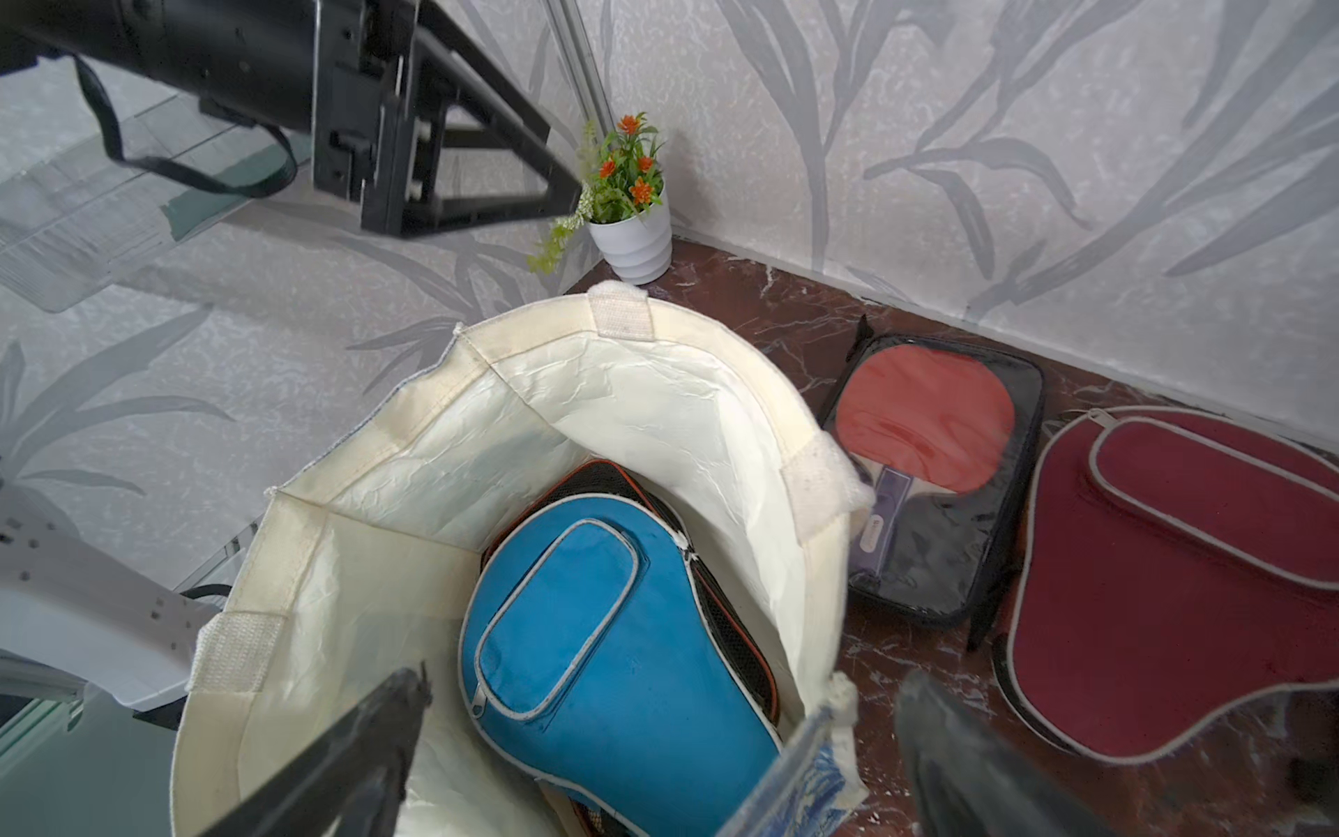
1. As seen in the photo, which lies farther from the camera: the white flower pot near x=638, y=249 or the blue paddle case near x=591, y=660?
white flower pot
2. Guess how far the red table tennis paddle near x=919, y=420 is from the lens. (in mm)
458
